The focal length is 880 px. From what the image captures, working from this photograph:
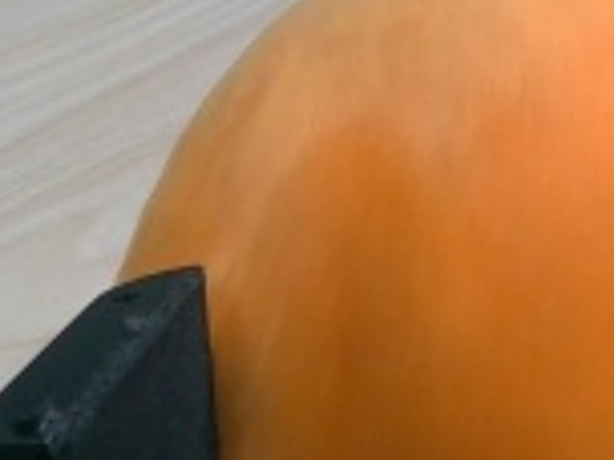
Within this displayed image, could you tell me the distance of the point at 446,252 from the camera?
0.09m

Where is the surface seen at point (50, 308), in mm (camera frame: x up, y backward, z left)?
(-17, -196, 53)

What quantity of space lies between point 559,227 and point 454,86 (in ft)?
0.06

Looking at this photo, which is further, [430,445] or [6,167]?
[6,167]

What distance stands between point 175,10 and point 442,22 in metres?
0.19

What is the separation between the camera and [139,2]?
0.910ft

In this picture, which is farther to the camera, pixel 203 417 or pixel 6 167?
pixel 6 167

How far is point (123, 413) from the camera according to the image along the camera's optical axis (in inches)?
2.97

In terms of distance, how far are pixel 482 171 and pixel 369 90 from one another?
17 millimetres

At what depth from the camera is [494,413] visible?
8.2 centimetres

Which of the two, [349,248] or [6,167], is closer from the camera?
[349,248]

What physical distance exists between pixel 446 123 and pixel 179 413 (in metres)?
0.04

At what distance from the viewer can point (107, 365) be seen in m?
0.08

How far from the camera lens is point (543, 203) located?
0.09 m

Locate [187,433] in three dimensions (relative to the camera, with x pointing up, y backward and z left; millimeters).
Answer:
(-20, -89, 11)

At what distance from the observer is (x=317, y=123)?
0.320 ft

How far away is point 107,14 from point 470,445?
0.718 ft

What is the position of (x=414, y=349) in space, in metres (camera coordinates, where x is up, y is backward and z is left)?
(-0.012, -0.086, -0.011)

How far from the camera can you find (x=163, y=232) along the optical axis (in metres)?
0.10

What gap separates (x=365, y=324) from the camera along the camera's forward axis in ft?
0.29
